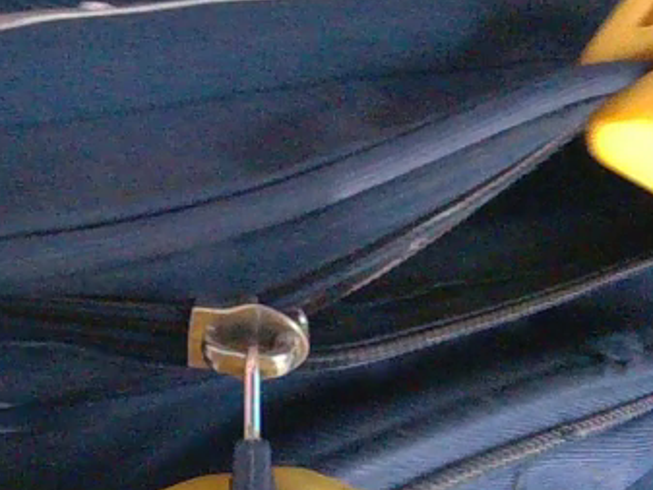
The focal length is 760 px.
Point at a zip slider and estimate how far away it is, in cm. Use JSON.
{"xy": [225, 334], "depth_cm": 8.3}
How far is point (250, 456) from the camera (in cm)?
7.8
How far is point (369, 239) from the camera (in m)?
0.096
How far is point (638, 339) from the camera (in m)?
0.120
